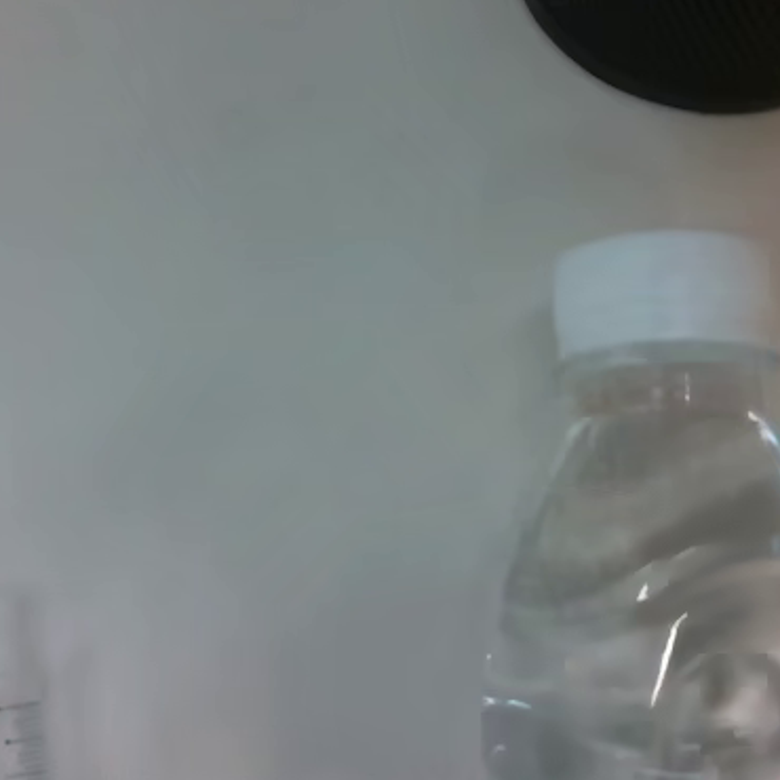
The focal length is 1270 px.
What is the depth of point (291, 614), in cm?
21.3
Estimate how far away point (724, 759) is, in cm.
19.8
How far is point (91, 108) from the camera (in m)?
0.231
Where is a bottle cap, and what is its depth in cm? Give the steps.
Location: (646, 285)
Edges: (556, 297), (769, 288)
Span in the image = √((769 - 556)² + (297 - 288)²) = 213 px
Physical span ≈ 3.6 cm
Depth = focal length · physical span / span in the image = 1270 · 3.6 / 213 = 21.5 cm
